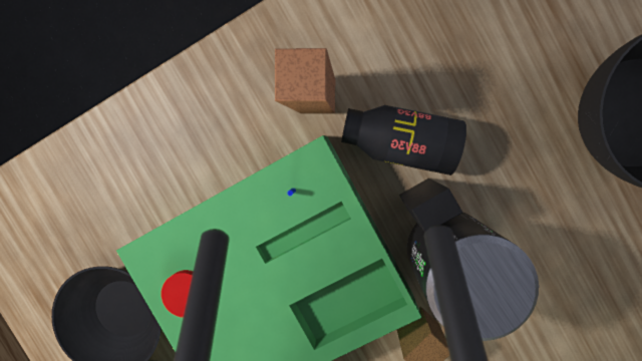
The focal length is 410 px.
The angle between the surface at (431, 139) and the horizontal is 5°.
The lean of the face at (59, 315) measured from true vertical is 25°.
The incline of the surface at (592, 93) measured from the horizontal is 83°.
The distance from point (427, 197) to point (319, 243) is 94 mm.
